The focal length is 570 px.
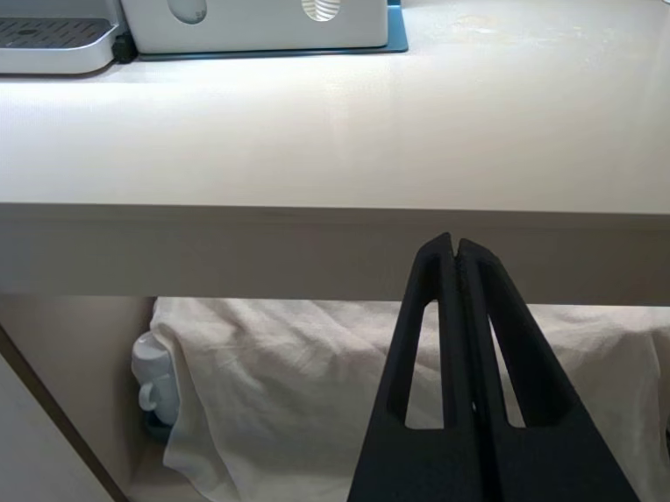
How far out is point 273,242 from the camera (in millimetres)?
452

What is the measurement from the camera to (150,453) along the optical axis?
2.746 ft

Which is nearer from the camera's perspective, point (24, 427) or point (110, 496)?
point (24, 427)

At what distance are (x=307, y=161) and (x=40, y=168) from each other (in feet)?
0.71

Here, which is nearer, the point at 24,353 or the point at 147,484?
the point at 24,353

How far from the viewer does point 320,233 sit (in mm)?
441

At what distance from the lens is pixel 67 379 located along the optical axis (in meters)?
0.67

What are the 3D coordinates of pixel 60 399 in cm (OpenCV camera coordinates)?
(-30.2, 16.6, 66.7)

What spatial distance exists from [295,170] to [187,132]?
0.12 meters

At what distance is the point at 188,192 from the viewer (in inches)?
17.88

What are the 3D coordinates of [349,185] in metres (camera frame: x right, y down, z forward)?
(0.012, -0.050, 0.445)

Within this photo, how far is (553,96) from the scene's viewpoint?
54.1cm

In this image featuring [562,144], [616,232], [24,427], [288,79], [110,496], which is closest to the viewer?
[616,232]

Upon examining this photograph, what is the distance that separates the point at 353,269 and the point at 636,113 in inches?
11.87

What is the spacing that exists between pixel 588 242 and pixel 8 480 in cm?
77.9

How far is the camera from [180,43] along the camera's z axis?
66.0cm

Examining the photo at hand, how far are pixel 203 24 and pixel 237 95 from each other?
0.12m

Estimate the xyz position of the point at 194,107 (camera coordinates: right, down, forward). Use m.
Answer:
(-0.131, -0.136, 0.570)

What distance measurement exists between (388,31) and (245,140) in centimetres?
28.0

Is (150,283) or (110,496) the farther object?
(110,496)

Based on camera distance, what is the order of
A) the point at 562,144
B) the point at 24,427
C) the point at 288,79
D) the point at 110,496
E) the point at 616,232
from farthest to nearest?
the point at 110,496 > the point at 24,427 > the point at 288,79 > the point at 562,144 > the point at 616,232

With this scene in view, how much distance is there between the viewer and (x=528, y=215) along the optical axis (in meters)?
0.41

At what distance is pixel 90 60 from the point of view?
638 mm
